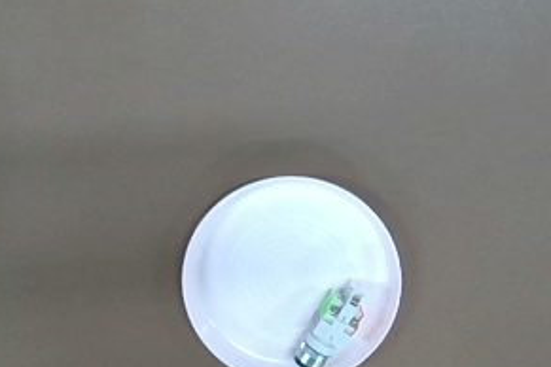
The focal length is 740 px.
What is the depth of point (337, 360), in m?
0.625
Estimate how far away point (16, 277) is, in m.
0.637
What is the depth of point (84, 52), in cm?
60.1
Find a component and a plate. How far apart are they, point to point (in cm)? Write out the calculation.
Component: pixel (332, 330), depth: about 60.6 cm
Plate: pixel (260, 254), depth: about 62.3 cm
Offset across the image: about 8.5 cm
Depth offset = 62.3 - 60.6 = 1.7 cm
Straight-line distance = sqrt(offset across the image^2 + depth offset^2) = sqrt(8.5^2 + 1.7^2) = 8.7 cm
